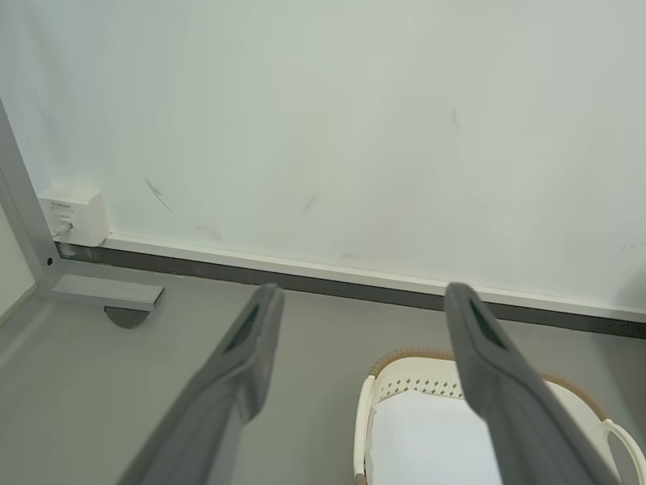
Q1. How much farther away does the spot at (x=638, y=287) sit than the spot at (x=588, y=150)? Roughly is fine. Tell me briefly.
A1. About 12cm.

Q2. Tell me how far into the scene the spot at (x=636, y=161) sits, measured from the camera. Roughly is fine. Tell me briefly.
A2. Roughly 58cm from the viewpoint.

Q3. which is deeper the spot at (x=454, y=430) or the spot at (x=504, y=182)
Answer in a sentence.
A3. The spot at (x=504, y=182) is the more distant one.

